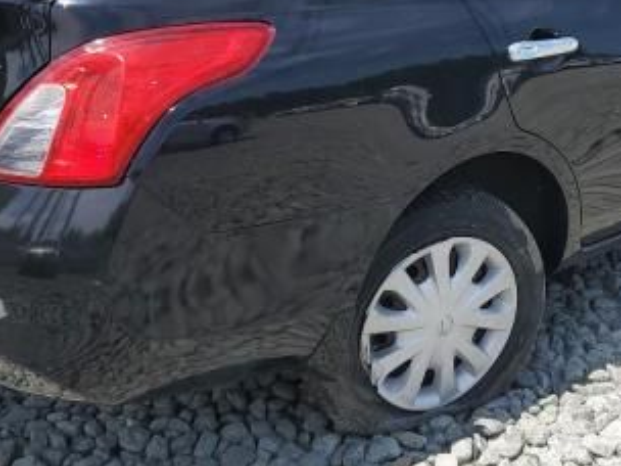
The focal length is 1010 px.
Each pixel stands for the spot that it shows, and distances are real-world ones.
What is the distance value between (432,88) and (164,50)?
0.67m

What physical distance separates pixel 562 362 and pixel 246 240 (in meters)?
1.35

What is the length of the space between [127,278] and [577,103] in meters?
1.35

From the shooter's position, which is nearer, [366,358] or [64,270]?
[64,270]

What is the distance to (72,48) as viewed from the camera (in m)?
2.02

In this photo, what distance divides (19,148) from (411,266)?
1.02m

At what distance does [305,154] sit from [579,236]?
1.12 meters

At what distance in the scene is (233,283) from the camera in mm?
2209

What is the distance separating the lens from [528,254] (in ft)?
9.05

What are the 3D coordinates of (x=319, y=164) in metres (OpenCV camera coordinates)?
(0.02, -0.15, 2.23)

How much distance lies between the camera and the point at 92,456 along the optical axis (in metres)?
2.72

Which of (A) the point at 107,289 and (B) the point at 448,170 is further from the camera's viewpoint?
(B) the point at 448,170

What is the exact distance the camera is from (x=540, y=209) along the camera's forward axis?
2937mm

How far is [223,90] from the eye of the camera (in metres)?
2.08

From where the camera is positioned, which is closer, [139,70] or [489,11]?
[139,70]

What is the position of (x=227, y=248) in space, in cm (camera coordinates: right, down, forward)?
(-17, 3, 217)

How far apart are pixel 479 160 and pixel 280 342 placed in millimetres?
728

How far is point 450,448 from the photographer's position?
2.70 meters

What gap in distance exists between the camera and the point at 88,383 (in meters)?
2.20

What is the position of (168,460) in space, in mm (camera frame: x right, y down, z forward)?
(-366, 591, 2707)

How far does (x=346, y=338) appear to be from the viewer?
2.48 metres
